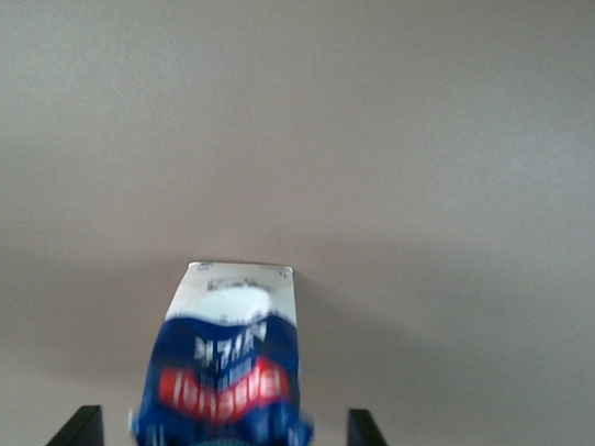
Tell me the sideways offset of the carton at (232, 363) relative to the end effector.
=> Right: 1 mm
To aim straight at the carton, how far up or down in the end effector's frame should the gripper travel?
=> Up: 21 mm
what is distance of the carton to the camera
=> 166 mm
